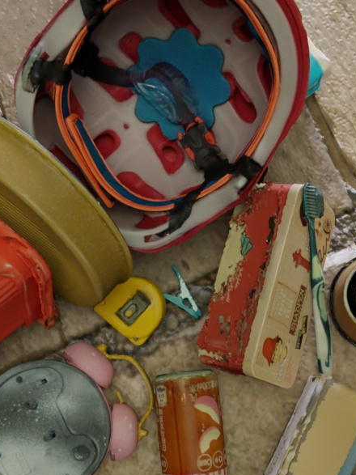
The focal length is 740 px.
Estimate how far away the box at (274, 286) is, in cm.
65.2
